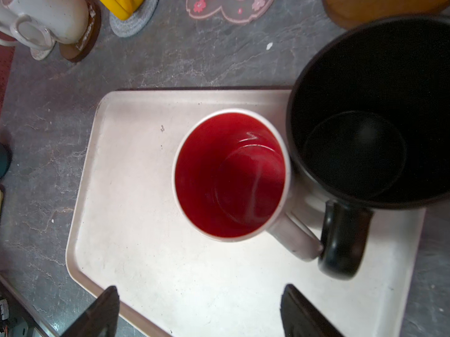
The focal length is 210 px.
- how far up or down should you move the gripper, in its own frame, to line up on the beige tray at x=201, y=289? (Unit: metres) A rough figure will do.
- down by 0.11m
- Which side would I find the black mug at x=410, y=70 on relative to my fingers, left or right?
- right
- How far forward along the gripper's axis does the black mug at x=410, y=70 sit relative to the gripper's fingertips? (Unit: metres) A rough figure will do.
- 0.06m
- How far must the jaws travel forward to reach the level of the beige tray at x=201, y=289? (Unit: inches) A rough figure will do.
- 4in
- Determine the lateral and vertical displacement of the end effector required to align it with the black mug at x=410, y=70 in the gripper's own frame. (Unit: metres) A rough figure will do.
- right by 0.11m, up by 0.09m
